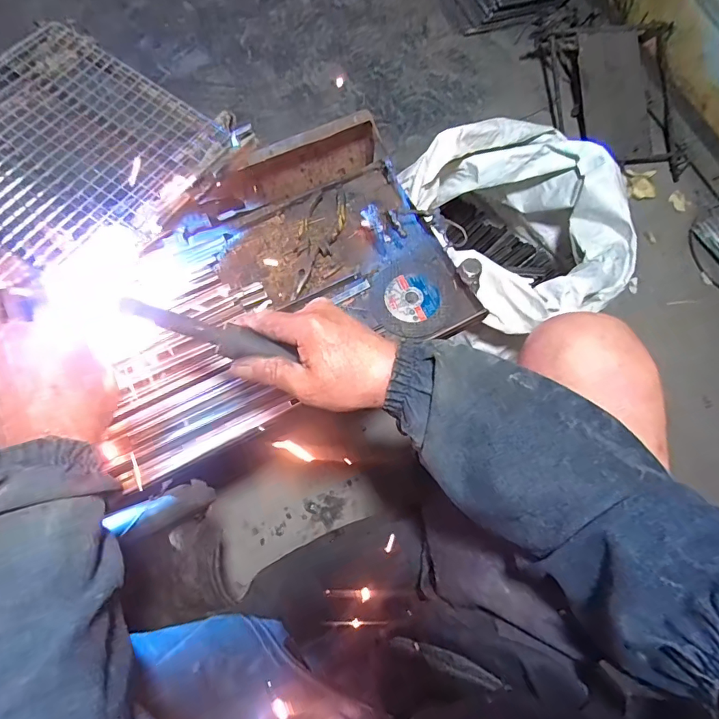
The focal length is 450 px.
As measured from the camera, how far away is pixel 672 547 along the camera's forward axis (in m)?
0.26

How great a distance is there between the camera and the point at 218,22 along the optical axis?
3.982ft

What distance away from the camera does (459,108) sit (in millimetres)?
1126

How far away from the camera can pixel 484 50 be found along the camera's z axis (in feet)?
3.86

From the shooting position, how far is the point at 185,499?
437 millimetres

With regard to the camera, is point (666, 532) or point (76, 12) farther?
point (76, 12)

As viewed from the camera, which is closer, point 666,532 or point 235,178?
point 666,532

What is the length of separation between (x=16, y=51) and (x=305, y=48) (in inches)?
36.26

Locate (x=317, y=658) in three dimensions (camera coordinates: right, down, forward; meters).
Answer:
(-0.045, 0.323, 0.481)

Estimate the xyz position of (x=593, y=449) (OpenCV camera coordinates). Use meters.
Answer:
(0.169, 0.065, 0.322)

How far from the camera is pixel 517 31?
1.20 metres

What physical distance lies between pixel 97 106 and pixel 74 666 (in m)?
0.48

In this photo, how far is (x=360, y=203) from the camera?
574 mm

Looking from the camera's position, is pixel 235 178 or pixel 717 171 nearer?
pixel 235 178

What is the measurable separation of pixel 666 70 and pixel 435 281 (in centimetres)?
108.3

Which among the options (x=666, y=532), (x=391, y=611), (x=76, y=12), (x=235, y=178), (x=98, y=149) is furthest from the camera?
(x=76, y=12)

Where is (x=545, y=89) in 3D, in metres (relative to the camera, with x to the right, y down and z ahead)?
(0.491, -0.713, 1.178)

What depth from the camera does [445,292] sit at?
0.53 meters

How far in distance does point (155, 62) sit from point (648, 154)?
124.8cm

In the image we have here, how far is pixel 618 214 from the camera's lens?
0.68 metres

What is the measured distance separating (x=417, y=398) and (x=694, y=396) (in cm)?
94.9

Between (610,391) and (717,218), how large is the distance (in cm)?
99.7

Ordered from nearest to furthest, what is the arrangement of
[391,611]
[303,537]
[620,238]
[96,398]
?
[96,398] < [391,611] < [620,238] < [303,537]
